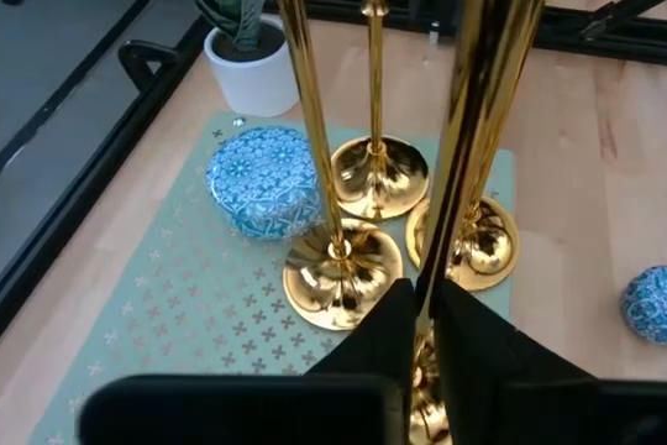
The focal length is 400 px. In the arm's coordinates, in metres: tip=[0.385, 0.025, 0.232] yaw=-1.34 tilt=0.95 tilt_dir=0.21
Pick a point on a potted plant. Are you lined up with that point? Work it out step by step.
Potted plant: pixel (247, 53)
Going straight down, the gripper lands at: (390, 428)
Gap right in the image ≈ -0.157 m
Gap up in the image ≈ 0.358 m
Image right, in the arm's axes = (cos(yaw), sin(yaw)) = (cos(-1.34), sin(-1.34)) = (0.229, -0.973)
Image up, in the arm's axes = (-sin(yaw), cos(yaw)) = (0.973, 0.229)
Move = gap right * image right + gap up * image up = -0.157 * (0.229, -0.973) + 0.358 * (0.973, 0.229) = (0.312, 0.235) m
New position = tip + move = (0.385, 0.025) + (0.312, 0.235) = (0.697, 0.260) m
Distance to move = sqrt(0.312^2 + 0.235^2) = 0.391 m
Lined up (within 0.02 m)? 0.391 >= 0.02, so no
